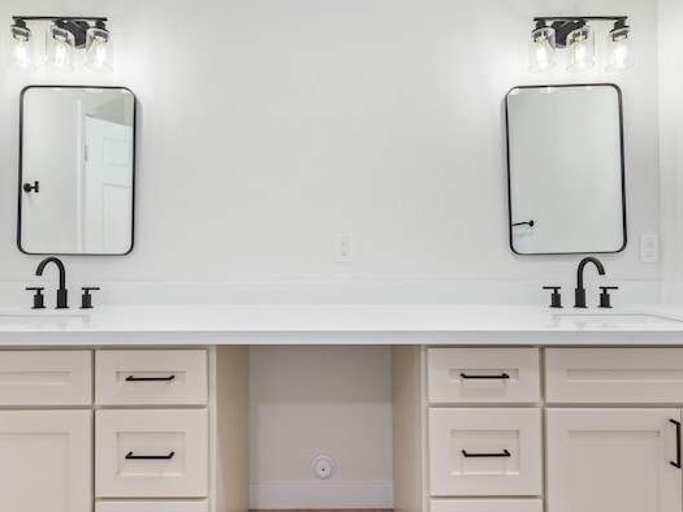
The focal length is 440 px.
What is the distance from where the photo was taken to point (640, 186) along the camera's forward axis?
1.92 metres

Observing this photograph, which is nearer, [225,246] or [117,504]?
[117,504]

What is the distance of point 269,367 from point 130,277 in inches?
27.3

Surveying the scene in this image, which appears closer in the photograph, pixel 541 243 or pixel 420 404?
pixel 420 404

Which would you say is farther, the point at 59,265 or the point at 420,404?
the point at 59,265

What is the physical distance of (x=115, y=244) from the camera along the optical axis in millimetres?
1801

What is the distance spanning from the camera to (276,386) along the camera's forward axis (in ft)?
6.06

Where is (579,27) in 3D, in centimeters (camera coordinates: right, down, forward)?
(96, -93, 183)

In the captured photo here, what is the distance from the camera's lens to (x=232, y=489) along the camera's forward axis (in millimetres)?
1488

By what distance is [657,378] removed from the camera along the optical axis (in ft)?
4.09

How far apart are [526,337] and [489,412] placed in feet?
0.75

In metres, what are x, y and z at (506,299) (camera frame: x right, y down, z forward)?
(0.68, 0.18, 1.88)

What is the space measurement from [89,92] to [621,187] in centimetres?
225

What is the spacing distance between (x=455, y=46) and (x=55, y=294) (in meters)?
1.98

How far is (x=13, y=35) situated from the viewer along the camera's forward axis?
1.70m

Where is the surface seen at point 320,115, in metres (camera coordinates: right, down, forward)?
(-0.09, -0.60, 1.87)

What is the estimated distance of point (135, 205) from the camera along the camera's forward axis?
1.83 metres

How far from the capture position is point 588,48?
184 cm

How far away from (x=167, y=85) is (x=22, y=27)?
22.8 inches

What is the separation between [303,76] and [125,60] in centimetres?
76

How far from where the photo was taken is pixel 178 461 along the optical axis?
1204mm
